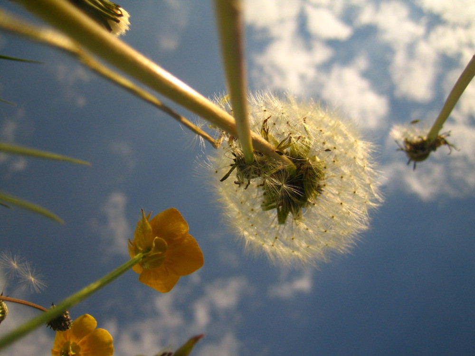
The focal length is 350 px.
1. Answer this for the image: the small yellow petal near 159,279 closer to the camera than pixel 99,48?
No
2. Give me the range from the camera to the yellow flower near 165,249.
9.2 centimetres
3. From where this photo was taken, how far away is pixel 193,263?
9.7 centimetres
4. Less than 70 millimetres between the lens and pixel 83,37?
Yes
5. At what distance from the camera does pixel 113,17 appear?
11.8 centimetres
